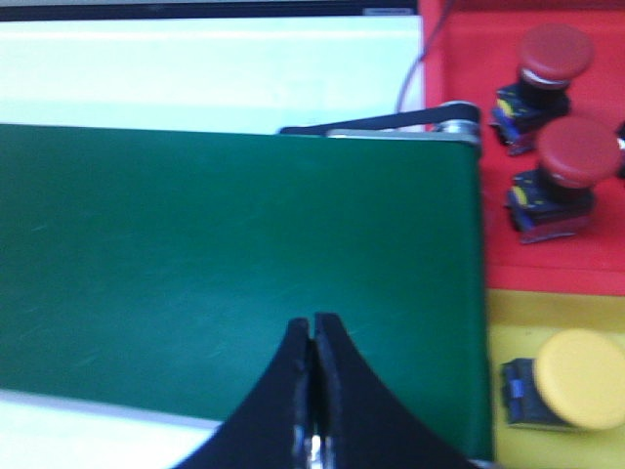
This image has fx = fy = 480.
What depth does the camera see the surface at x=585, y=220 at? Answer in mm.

Approximately 270 mm.

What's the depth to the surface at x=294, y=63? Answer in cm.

Approximately 38.1 cm.

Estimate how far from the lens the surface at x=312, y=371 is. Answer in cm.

Approximately 9.1 cm.

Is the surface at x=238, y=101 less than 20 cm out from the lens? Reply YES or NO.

NO.

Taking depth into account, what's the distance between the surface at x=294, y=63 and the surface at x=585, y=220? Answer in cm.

Approximately 23.5 cm.

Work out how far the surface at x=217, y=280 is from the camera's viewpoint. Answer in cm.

Approximately 22.6 cm.

